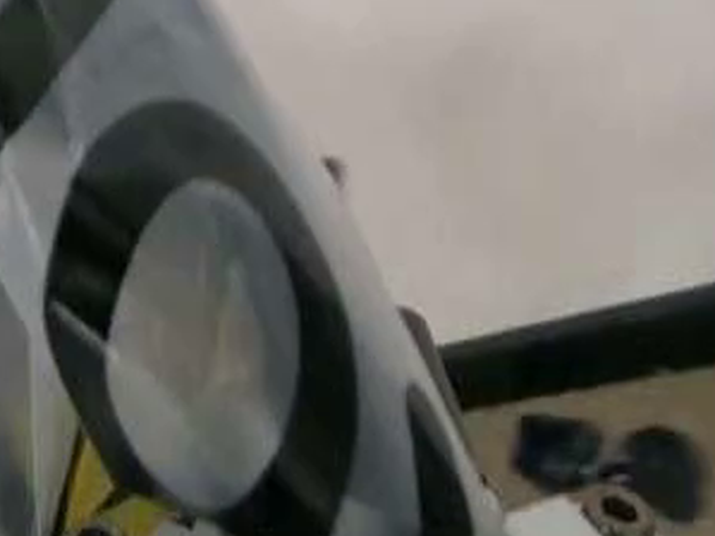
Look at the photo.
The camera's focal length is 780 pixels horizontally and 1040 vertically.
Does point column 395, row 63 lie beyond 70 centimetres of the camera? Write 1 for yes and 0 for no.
0
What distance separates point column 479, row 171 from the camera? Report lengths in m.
I'd estimate 0.502 metres.
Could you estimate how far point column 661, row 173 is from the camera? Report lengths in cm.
It's 48.7 centimetres away.
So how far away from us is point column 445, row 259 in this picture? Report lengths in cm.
Roughly 54.2 centimetres.
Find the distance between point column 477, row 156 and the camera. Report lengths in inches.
Maybe 19.6 inches.
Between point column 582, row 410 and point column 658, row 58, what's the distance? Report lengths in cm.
Approximately 19.7 centimetres.
